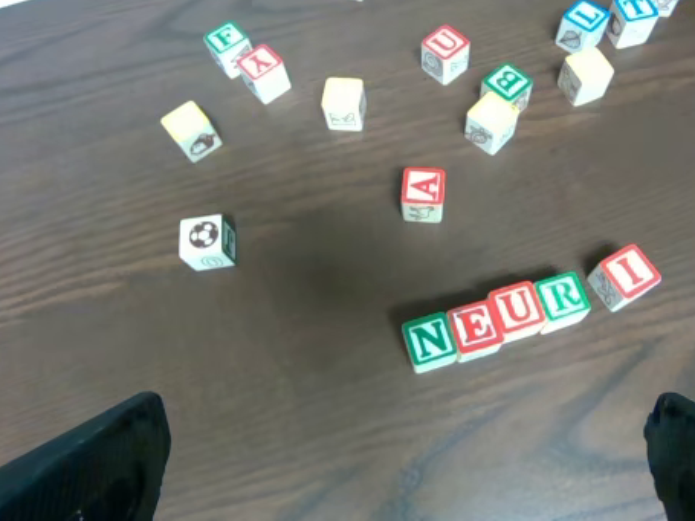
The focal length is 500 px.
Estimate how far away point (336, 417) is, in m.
0.33
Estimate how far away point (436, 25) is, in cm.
45.9
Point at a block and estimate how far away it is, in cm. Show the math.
Pixel: (623, 277)
Endpoints: (599, 295), (647, 259)
Size in the image = √((647 − 599)² + (295 − 259)²) = 60 px
Actual size ≈ 3.9 cm
Distance = focal length × actual size / size in the image = 500 × 3.9 / 60 = 32.5 cm
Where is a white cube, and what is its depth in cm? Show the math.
Pixel: (584, 23)
Endpoints: (563, 16), (601, 38)
Size in the image = √((601 − 563)² + (38 − 16)²) = 44 px
Actual size ≈ 3.8 cm
Distance = focal length × actual size / size in the image = 500 × 3.8 / 44 = 43.2 cm
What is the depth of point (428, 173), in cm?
36.1
